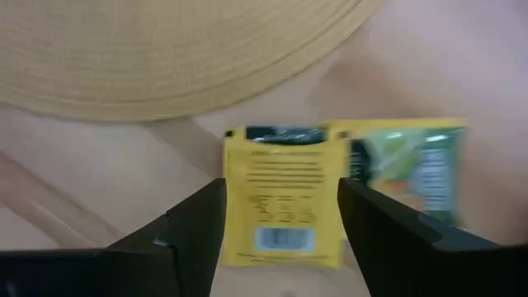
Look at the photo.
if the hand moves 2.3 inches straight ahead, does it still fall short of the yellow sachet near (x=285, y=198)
no
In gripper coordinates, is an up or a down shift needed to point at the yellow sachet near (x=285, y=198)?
down
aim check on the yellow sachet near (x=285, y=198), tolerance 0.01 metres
no
